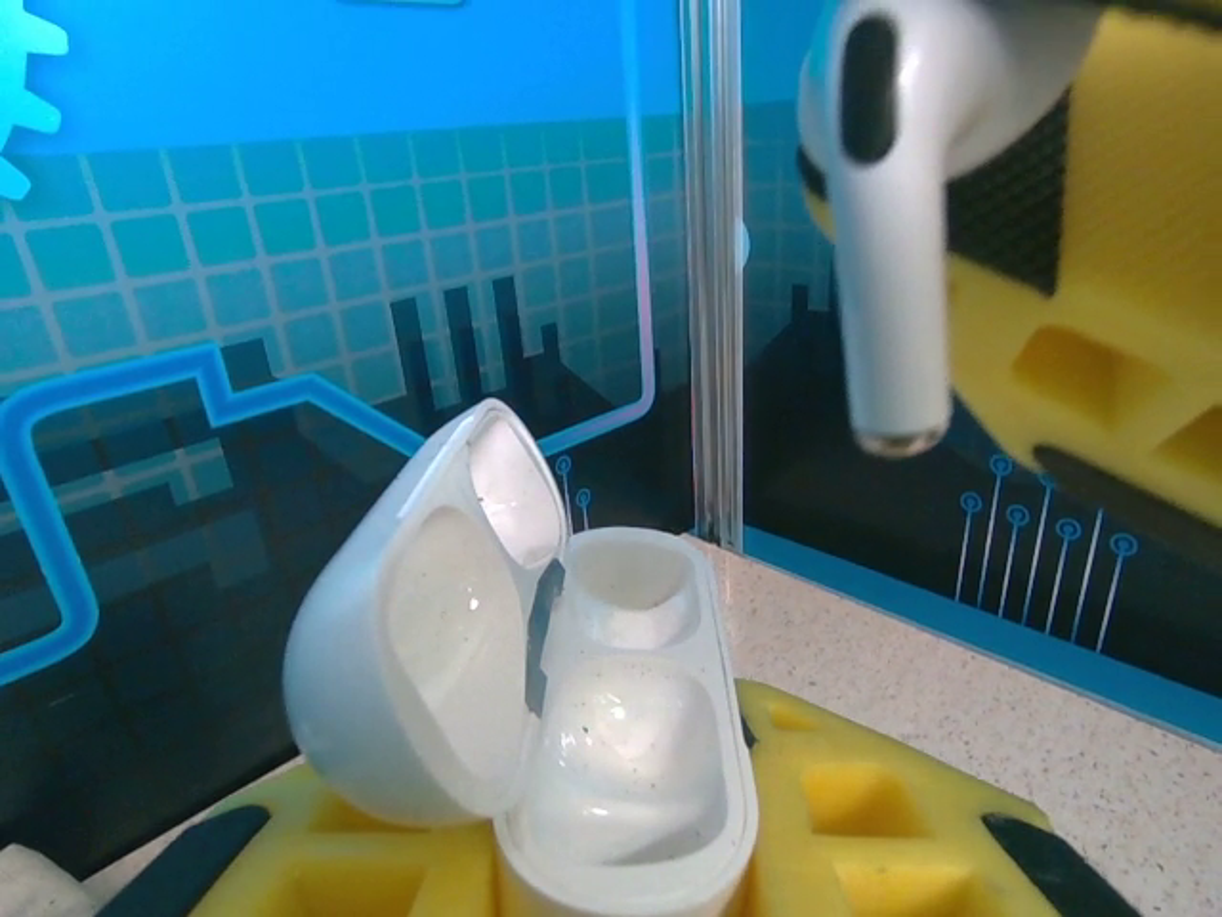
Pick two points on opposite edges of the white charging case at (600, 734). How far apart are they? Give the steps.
True span ≈ 3.9 cm
Edges: (346, 543), (752, 849)
Span in the image = √((752 − 346)² + (849 − 543)²) = 508 px
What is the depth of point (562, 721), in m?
0.070
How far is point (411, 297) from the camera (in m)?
0.519
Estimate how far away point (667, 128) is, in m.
0.643
